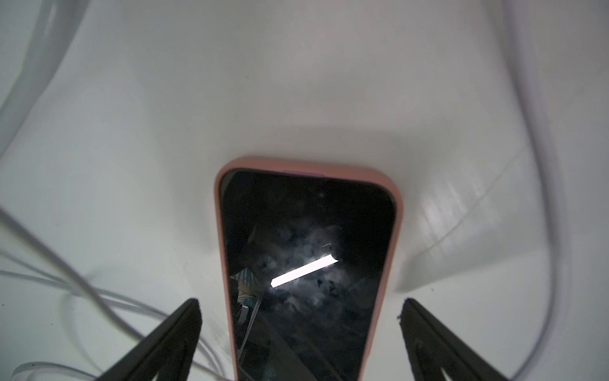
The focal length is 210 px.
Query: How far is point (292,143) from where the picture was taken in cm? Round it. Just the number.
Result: 9
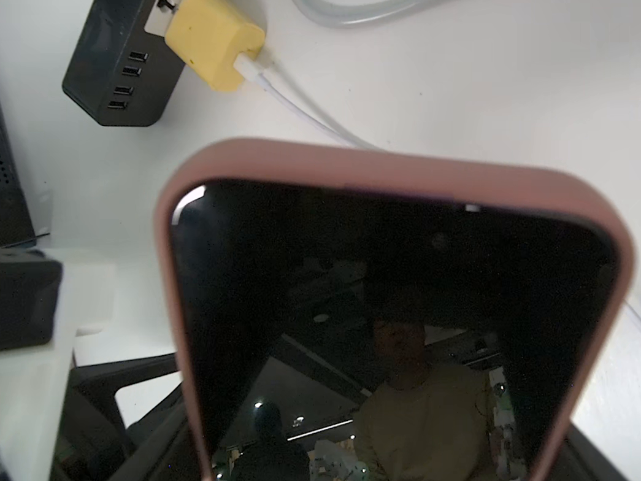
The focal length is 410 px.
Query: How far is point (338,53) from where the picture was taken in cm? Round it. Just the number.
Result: 23
